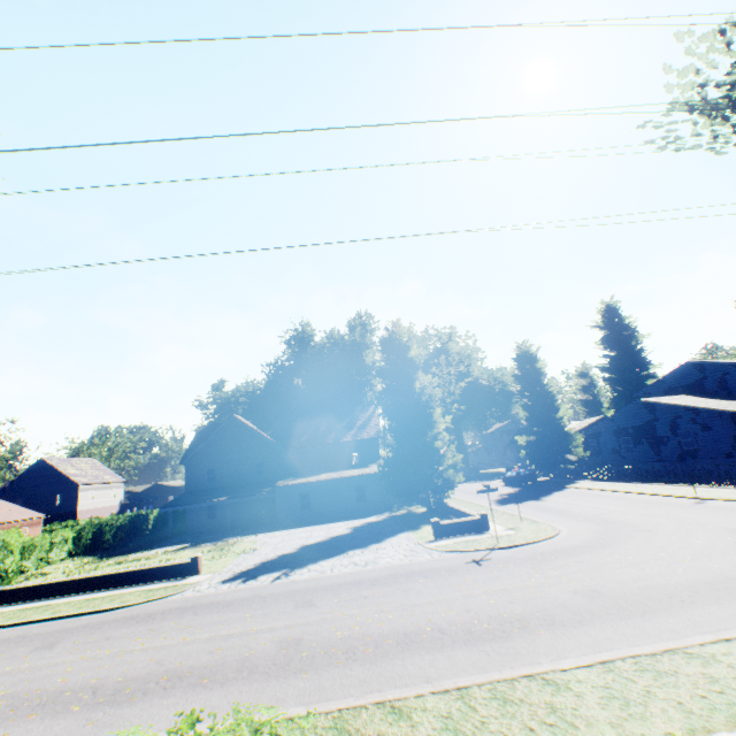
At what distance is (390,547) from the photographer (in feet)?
60.1

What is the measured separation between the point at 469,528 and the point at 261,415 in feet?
132

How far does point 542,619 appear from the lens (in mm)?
8805

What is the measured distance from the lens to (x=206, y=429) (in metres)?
43.4

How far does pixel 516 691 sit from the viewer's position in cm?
617

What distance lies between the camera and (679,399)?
109 ft

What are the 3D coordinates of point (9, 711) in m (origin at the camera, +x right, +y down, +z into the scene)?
(-7.75, 7.42, 7.96)

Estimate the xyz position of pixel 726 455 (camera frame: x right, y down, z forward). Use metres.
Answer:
(27.39, 6.73, 28.14)

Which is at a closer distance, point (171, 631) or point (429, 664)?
point (429, 664)

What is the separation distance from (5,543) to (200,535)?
526 inches

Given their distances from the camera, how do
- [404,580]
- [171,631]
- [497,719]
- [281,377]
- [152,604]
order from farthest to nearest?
[281,377] > [152,604] > [404,580] > [171,631] > [497,719]

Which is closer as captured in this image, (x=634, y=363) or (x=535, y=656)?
(x=535, y=656)

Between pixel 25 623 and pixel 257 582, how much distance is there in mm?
8617

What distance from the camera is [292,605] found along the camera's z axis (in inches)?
474

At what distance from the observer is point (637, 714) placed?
532 centimetres

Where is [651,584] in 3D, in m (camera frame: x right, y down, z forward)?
(7.61, 5.82, 9.88)

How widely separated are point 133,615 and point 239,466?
84.3 ft

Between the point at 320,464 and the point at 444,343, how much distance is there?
1732 inches

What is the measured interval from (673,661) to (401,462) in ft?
77.4

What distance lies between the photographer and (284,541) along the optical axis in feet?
80.6

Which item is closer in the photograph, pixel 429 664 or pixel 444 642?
pixel 429 664

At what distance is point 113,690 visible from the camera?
8227mm

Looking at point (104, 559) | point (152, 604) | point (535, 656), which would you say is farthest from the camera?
point (104, 559)
